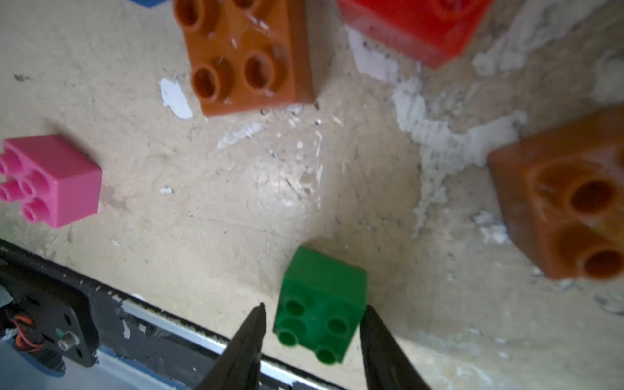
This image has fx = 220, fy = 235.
Operator: Seen from the wrist camera, if a straight sideways move brings the gripper against the pink brick @ column 54, row 182, which side of the pink brick @ column 54, row 182, left or right, gets touched?
Robot: right
Operator: If a line-scan sensor read this frame column by column starting from the right edge, which would it capture first, the pink brick @ column 54, row 182 or the green brick @ column 320, row 304?
Robot: the green brick
Operator: Does nudging the red brick @ column 415, row 26 toward the right edge of the picture mean closing in on the green brick @ column 320, row 304 sideways?
Robot: no
Operator: Which side of the image centre has room free of the red brick @ column 415, row 26, left or right?
Robot: left
